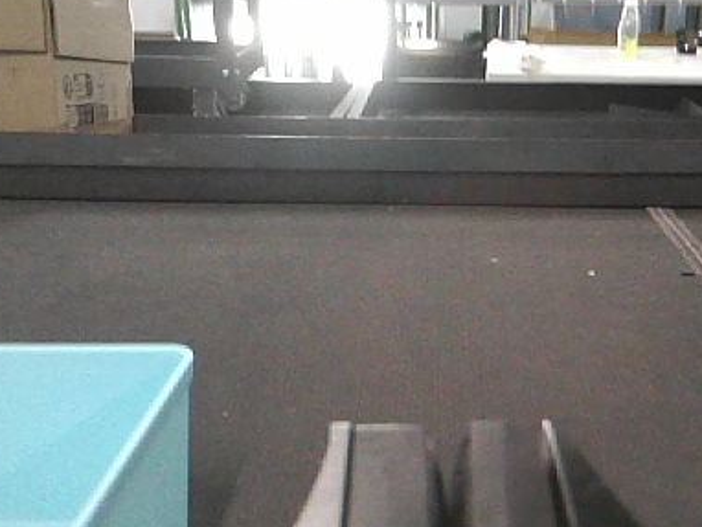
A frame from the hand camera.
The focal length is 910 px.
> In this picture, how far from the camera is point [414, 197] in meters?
1.026m, roughly.
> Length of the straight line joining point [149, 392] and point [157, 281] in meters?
The distance is about 0.357m.
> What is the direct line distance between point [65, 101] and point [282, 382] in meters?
About 0.579m.
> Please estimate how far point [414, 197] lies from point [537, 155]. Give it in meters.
roughly 0.146m
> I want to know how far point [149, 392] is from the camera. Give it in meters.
Looks like 0.477m.
